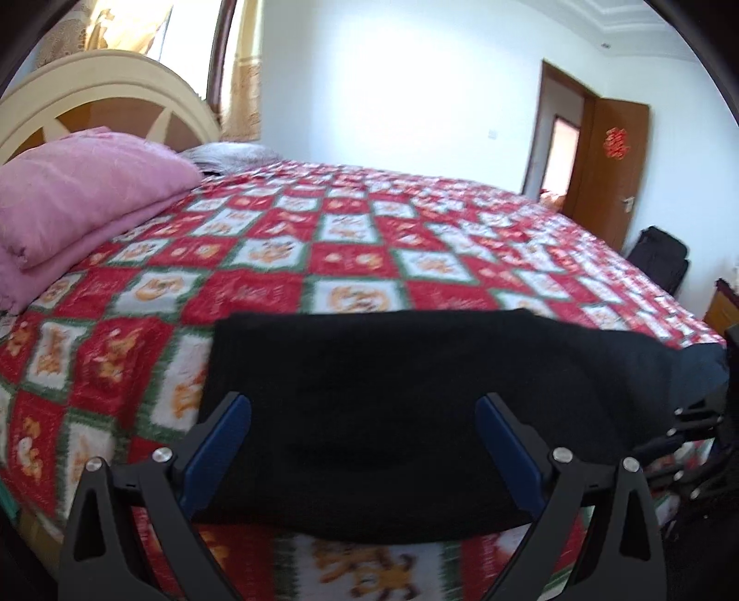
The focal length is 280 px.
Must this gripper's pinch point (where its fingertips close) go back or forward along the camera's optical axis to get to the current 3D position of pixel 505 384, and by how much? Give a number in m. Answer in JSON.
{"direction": "forward", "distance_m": 0.032}

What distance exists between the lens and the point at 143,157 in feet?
1.122

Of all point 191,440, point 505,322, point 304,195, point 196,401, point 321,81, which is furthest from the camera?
point 321,81

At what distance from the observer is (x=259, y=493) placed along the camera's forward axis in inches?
4.04

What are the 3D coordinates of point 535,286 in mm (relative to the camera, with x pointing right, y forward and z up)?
(246, 343, 40)

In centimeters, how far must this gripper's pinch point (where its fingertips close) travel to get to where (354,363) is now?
2.9

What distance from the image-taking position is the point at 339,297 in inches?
9.56

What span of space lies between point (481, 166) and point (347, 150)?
1.174 metres

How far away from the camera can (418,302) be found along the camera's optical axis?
25.1 centimetres

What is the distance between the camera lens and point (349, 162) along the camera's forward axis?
6.804ft

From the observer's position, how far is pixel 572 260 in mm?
486

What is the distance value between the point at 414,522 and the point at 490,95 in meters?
2.757

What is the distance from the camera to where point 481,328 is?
19.4 centimetres

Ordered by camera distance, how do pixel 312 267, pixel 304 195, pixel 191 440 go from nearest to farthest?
pixel 191 440 → pixel 312 267 → pixel 304 195

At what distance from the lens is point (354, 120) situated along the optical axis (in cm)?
186.6

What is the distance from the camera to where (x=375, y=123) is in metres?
1.891

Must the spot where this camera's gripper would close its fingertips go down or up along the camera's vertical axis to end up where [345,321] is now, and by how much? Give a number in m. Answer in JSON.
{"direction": "up", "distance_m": 0.031}

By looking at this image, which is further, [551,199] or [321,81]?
[551,199]

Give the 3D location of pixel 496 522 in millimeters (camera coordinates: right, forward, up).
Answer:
(72, 107, -109)

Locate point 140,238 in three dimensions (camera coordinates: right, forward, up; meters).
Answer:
(-0.329, 0.316, 0.115)

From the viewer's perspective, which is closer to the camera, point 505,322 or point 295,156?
point 505,322

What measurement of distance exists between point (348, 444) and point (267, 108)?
2467 mm

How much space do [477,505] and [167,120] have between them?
1389 mm

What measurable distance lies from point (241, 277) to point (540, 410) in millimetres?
270

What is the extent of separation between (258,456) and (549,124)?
16.813 ft

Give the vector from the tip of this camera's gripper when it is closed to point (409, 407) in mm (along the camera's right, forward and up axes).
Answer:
(27, 16, -15)
